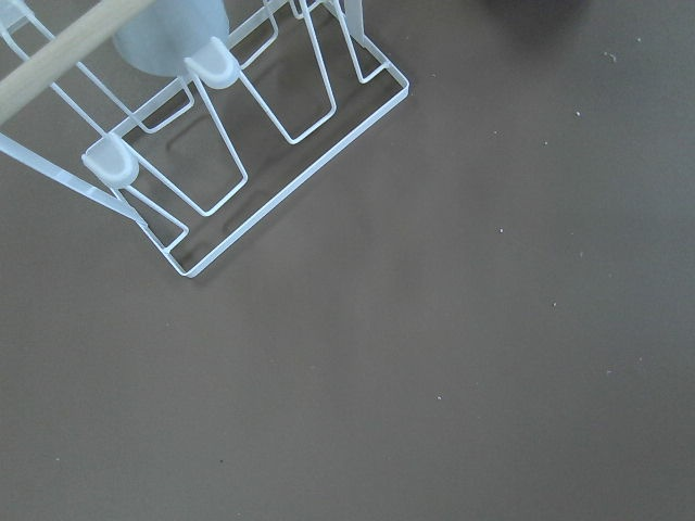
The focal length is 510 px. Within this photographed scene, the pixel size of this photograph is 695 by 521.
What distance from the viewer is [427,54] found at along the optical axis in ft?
1.321

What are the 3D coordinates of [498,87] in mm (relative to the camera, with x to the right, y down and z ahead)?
(118, -138, 396)

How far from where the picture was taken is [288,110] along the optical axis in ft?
1.315

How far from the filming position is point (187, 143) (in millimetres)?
402

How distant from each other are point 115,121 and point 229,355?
21.1 centimetres

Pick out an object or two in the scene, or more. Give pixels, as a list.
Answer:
- wire rack (217, 141)

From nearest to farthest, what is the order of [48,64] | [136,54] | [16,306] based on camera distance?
1. [48,64]
2. [136,54]
3. [16,306]

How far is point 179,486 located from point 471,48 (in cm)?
40.1

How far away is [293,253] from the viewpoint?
1.263 ft

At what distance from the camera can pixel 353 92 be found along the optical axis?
15.75 inches

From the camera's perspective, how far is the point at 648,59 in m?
0.393

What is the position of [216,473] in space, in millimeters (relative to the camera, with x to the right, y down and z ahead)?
(-95, 152, 365)

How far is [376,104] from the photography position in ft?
1.305

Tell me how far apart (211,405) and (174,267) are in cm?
10.8

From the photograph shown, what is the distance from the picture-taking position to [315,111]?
1.310ft

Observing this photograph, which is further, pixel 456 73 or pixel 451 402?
pixel 456 73

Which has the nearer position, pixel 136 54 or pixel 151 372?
pixel 136 54

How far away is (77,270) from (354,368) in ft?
0.747
